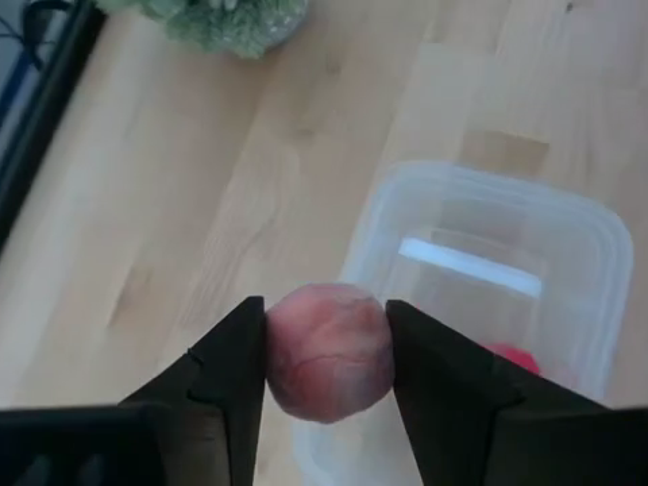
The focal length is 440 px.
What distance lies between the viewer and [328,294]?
97 millimetres

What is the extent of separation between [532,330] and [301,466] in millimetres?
155

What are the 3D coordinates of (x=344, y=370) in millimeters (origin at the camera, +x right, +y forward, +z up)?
(4, 88, -26)

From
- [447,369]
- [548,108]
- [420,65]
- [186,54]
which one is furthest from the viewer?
[186,54]

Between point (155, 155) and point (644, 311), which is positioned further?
point (155, 155)

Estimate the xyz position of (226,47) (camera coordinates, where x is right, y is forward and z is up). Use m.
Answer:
(-0.057, 0.252, 0.114)

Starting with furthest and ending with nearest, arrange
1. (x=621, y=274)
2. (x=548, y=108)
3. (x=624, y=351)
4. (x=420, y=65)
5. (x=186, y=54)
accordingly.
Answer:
(x=186, y=54) → (x=420, y=65) → (x=548, y=108) → (x=624, y=351) → (x=621, y=274)

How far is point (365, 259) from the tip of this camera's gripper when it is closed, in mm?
165

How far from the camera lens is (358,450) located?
0.25 meters

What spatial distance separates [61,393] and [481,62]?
0.36 m

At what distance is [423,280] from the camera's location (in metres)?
0.27

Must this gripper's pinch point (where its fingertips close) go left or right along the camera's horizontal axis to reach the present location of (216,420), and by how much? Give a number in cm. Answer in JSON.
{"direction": "left", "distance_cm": 1.6}

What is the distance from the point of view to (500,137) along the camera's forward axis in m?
0.28

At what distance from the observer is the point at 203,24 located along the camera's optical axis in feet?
0.80

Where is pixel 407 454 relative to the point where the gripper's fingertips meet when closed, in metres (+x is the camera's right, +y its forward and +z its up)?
(0.044, 0.139, -0.100)

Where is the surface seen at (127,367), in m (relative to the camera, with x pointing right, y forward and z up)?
(-0.133, 0.286, -0.085)

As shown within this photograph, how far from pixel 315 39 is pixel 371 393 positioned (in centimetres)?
28.5

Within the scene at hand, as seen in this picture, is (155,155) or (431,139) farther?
(155,155)

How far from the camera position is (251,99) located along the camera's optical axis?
31.2 centimetres

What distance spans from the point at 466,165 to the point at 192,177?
0.18 meters

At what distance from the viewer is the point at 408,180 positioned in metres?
0.28

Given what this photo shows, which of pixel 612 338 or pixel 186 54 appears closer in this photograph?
pixel 612 338

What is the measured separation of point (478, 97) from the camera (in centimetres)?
28.6

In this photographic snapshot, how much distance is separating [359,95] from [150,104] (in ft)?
0.52

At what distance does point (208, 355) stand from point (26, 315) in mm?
309

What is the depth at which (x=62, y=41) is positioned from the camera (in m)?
0.33

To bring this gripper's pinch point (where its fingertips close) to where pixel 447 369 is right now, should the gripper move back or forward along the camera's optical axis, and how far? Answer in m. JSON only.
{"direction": "back", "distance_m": 0.036}
